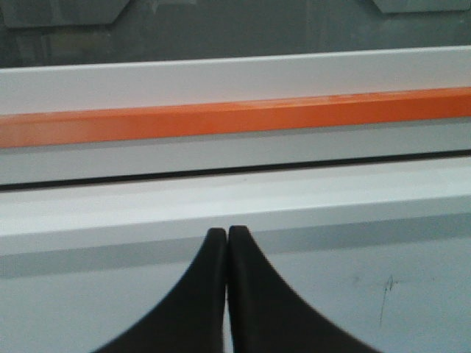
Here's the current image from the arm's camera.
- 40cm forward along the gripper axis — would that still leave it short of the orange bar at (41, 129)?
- no
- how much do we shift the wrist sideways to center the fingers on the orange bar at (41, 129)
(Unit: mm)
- 148mm left
